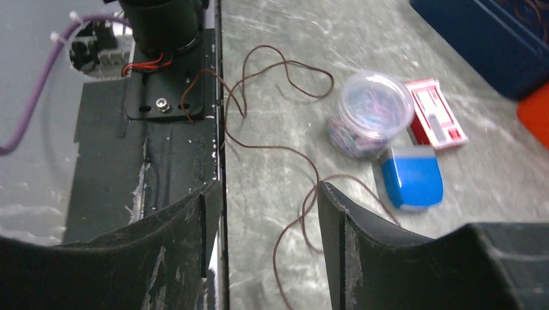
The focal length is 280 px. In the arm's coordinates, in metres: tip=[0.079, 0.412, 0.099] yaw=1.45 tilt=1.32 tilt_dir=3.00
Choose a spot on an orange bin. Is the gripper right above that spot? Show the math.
Orange bin: pixel (532, 111)
Spot straight below the gripper: (266, 224)
Gap right in the picture ≈ 0.258 m
Gap up in the picture ≈ 0.108 m
Picture right, in the arm's axes = (cos(yaw), sin(yaw)) = (cos(1.45), sin(1.45)) = (0.121, 0.993)
Picture up, in the arm's axes = (-sin(yaw), cos(yaw)) = (-0.993, 0.121)
Move = gap right * picture right + gap up * picture up = 0.258 * (0.121, 0.993) + 0.108 * (-0.993, 0.121) = (-0.076, 0.269) m
Target = tip + move = (0.079, 0.412) + (-0.076, 0.269) = (0.003, 0.681) m
Distance to move = sqrt((-0.076)^2 + 0.269^2) = 0.280 m
Lined up (within 0.02 m)? 0.280 >= 0.02, so no
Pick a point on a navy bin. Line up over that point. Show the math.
Navy bin: pixel (494, 30)
Spot straight below the gripper: (266, 224)
Gap right in the picture ≈ 0.221 m
Gap up in the picture ≈ 0.181 m
Picture right, in the arm's axes = (cos(yaw), sin(yaw)) = (cos(1.45), sin(1.45)) = (0.121, 0.993)
Picture up, in the arm's axes = (-sin(yaw), cos(yaw)) = (-0.993, 0.121)
Move = gap right * picture right + gap up * picture up = 0.221 * (0.121, 0.993) + 0.181 * (-0.993, 0.121) = (-0.153, 0.241) m
Target = tip + move = (0.079, 0.412) + (-0.153, 0.241) = (-0.074, 0.653) m
Distance to move = sqrt((-0.153)^2 + 0.241^2) = 0.285 m
Lined up before the move (within 0.02 m)? 0.285 >= 0.02, so no
